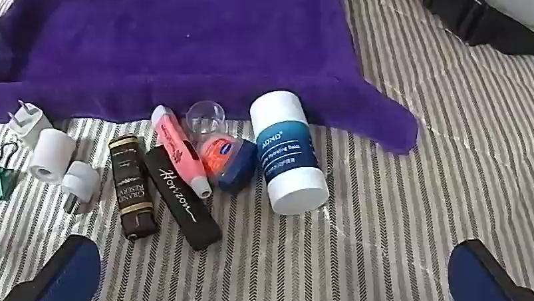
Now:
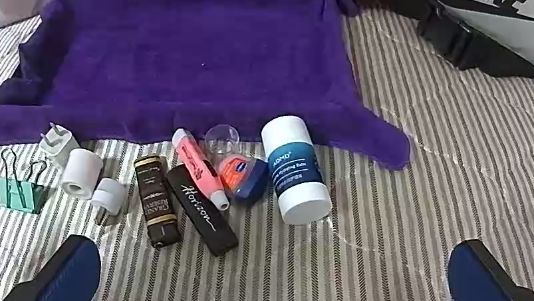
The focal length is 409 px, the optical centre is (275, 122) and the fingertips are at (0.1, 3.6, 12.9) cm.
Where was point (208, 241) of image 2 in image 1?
[188, 233]
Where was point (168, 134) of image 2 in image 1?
[147, 112]
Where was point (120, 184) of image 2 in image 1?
[92, 168]
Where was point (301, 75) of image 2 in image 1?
[295, 48]
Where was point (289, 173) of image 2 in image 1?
[280, 157]
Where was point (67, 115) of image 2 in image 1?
[41, 93]
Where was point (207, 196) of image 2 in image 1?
[187, 182]
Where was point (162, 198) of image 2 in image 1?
[138, 184]
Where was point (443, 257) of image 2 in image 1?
[449, 253]
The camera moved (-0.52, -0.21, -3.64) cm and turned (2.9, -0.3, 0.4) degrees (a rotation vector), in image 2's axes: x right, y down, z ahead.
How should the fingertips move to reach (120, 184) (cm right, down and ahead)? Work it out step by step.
In image 1: (92, 168)
Lens distortion: too large to triangulate
Estimated depth: about 29.2 cm
Right of the camera: about -11.8 cm
Down from the camera: about 4.8 cm
Offset = (right, down, depth) - fingertips = (-11.8, 4.8, 29.2) - (0.1, 3.6, 12.9) = (-11.9, 1.2, 16.3) cm
Would the fingertips close on that exact spot? no
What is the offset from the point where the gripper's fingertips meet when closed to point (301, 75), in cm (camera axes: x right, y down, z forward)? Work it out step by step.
In image 1: (295, 48)
Lens distortion: small
Without the rotation = (295, 48) rotated by (-2.9, 0.3, -0.4) degrees = (297, 69)
Parallax in y = 69 - 75 = -6 px, too small to triangulate
Estimated depth: about 38.5 cm
Right of the camera = (x - centre x) * depth / focal length = (301 - 275) * 38.5 / 409 = 2.4 cm
Down from the camera = (y - centre y) * depth / focal length = (75 - 122) * 38.5 / 409 = -4.4 cm
Offset = (right, down, depth) - fingertips = (2.4, -4.4, 38.5) - (0.1, 3.6, 12.9) = (2.3, -8.0, 25.6) cm
Would the fingertips close on that exact spot? no
